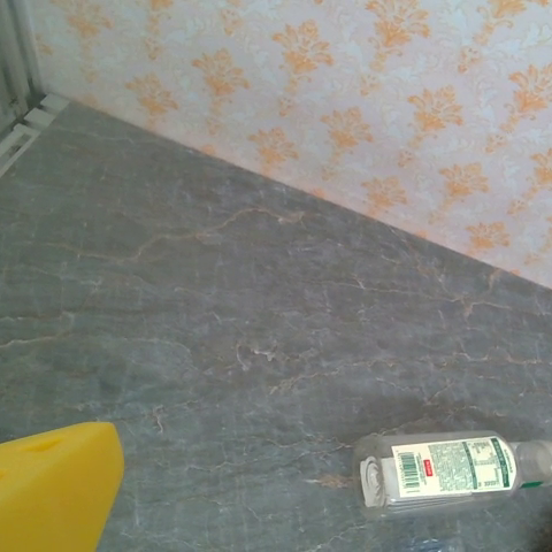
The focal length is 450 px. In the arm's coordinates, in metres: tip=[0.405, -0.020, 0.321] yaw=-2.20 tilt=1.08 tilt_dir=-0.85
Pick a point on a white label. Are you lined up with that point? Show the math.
White label: at (466, 466)
Going straight down, the gripper lands at: (193, 539)
Error right in the picture ≈ 0.199 m
Error up in the picture ≈ 0.053 m
Picture right, in the arm's axes = (cos(yaw), sin(yaw)) = (cos(-2.20), sin(-2.20)) = (-0.589, -0.808)
Picture up, in the arm's axes = (-sin(yaw), cos(yaw)) = (0.808, -0.589)
Move = error right · picture right + error up · picture up = 0.199 · (-0.589, -0.808) + 0.053 · (0.808, -0.589) = (-0.074, -0.192) m
Target = tip + move = (0.405, -0.020) + (-0.074, -0.192) = (0.331, -0.212) m
Length of the move = √((-0.074)² + (-0.192)²) = 0.206 m
Lined up (within 0.02 m)? 0.206 ≥ 0.02, so no
